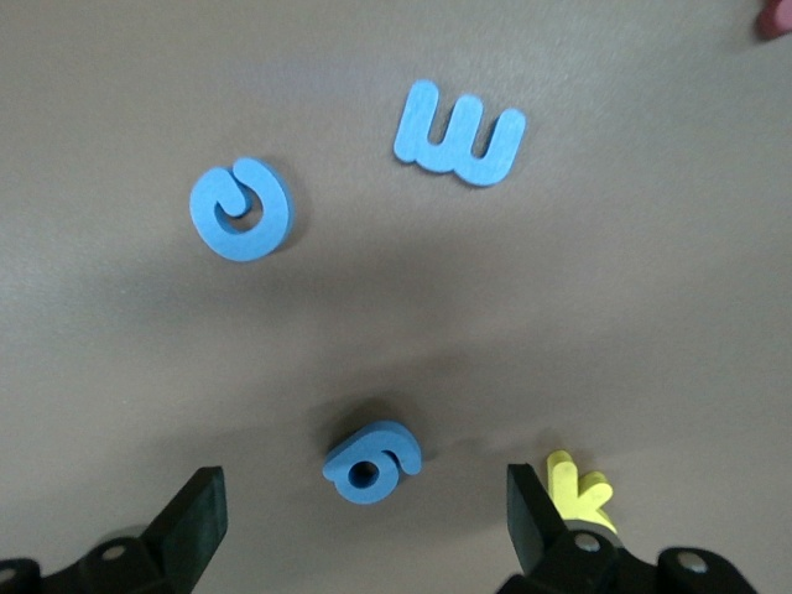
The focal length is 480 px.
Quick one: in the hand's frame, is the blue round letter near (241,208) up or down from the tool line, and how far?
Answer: up 89 mm
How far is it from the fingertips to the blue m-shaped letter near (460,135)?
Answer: 114 mm
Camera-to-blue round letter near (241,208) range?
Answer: 151 mm
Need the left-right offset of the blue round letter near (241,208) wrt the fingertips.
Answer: left 39 mm
